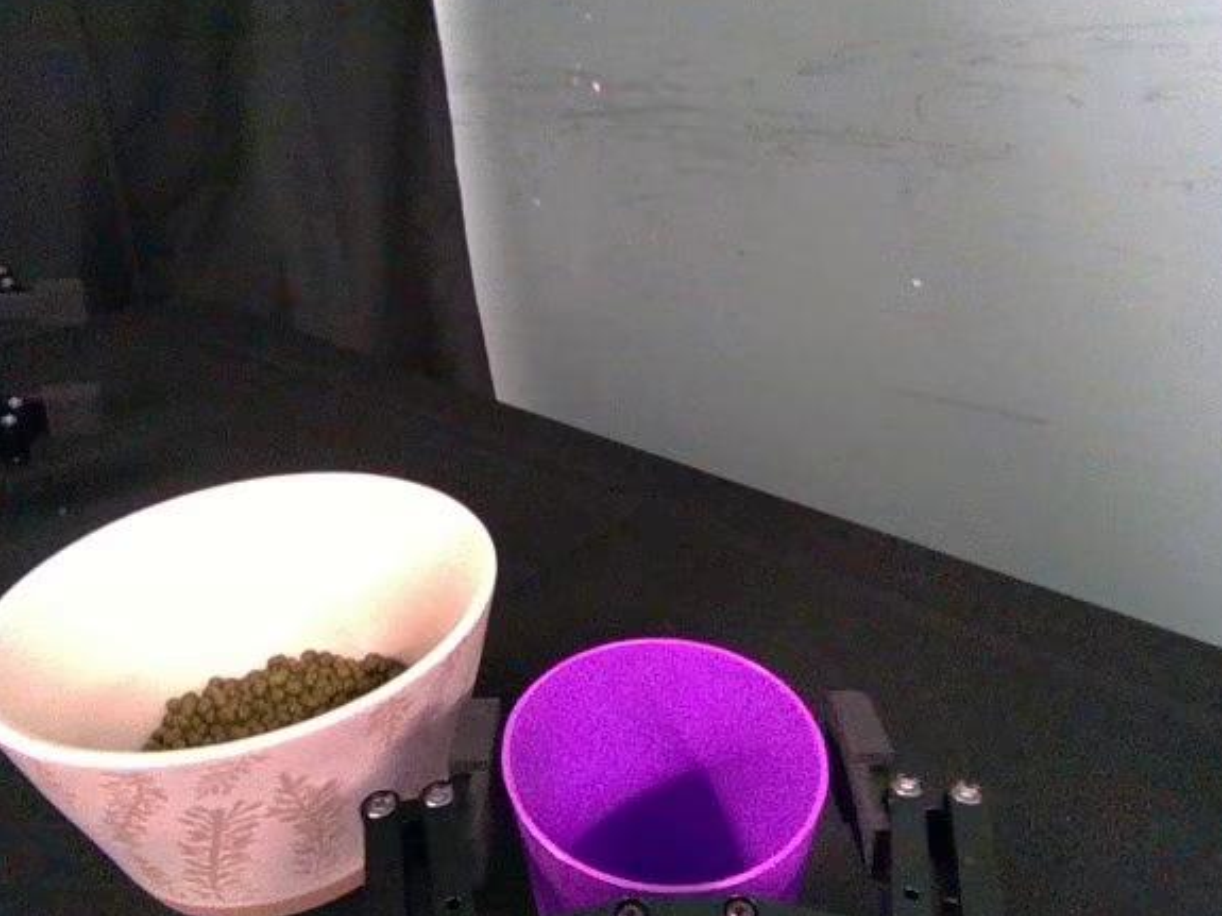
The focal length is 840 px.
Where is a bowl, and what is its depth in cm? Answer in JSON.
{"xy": [217, 579], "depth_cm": 28.0}
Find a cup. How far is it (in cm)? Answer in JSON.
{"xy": [666, 766], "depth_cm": 18.2}
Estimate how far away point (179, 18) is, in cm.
75.1
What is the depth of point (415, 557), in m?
0.283
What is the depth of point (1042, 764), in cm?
27.0
